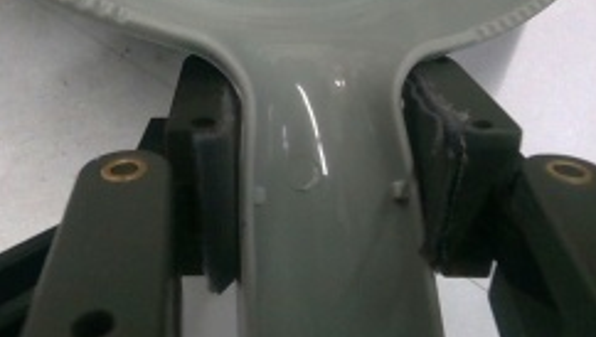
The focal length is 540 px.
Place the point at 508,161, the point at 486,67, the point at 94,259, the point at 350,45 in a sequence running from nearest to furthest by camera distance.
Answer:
the point at 94,259 < the point at 508,161 < the point at 350,45 < the point at 486,67

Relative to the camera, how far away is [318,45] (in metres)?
0.108

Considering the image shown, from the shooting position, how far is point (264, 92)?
0.327 ft

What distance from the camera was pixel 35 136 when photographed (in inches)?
4.16

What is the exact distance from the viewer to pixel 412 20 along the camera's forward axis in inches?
4.64

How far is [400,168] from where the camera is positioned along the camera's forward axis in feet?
0.313

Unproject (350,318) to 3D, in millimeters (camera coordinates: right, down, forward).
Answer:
(8, 24, 87)

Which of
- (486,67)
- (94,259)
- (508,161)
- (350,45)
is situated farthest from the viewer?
(486,67)

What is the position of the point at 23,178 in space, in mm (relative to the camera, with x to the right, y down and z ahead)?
(-54, 2, 104)

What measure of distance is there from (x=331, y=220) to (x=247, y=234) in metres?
0.014

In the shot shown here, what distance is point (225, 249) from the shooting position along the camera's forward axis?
0.086 metres

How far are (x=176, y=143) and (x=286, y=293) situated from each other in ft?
0.100

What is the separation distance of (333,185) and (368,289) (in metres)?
0.018

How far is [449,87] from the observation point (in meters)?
0.094

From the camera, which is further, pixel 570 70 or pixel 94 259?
pixel 570 70

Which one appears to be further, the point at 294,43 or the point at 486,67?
the point at 486,67

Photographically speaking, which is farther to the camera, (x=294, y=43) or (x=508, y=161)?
(x=294, y=43)

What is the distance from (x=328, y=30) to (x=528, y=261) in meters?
0.063

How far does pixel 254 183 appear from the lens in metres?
0.093

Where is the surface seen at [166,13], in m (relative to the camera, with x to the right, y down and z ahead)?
(-0.026, -0.031, 0.103)

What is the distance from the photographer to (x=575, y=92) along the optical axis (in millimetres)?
147

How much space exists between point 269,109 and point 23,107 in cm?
5.1

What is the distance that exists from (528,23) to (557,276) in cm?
10.2
